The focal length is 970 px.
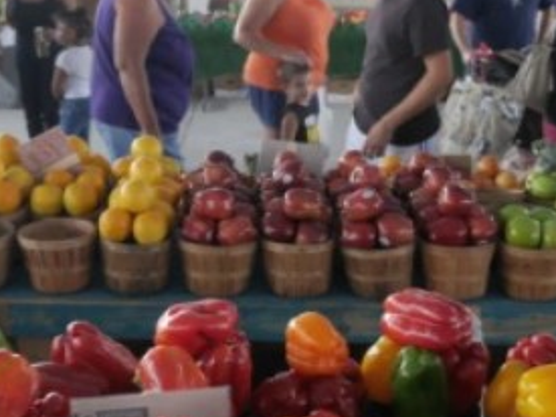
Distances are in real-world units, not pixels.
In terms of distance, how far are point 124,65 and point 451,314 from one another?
2.29m

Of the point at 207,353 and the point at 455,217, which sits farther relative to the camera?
the point at 455,217

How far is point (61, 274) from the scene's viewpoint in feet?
8.62

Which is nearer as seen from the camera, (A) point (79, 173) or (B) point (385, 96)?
(A) point (79, 173)

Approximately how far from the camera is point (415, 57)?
363 centimetres

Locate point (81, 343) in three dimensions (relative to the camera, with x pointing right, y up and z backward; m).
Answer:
(-0.31, -0.21, -1.54)

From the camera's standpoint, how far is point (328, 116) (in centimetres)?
643

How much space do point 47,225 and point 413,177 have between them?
3.58 ft

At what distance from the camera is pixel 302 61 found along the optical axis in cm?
464

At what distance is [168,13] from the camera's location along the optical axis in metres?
3.74

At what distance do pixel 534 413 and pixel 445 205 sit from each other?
1289 mm

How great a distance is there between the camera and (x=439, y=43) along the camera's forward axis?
11.5 ft

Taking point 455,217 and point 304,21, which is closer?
point 455,217

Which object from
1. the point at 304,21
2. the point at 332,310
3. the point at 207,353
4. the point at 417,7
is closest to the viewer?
the point at 207,353

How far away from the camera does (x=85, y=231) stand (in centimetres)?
270

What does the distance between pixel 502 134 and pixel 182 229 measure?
7.74 feet

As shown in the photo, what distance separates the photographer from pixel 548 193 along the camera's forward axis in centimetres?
293

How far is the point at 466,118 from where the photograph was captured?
469 centimetres

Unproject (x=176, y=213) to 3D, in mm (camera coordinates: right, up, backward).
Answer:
(-293, -15, -2794)

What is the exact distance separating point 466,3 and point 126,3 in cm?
254

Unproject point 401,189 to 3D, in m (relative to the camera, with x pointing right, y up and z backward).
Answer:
(0.37, 0.06, -2.90)

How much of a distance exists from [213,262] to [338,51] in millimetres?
5607

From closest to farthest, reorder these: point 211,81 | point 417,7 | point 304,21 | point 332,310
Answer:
point 332,310
point 417,7
point 304,21
point 211,81
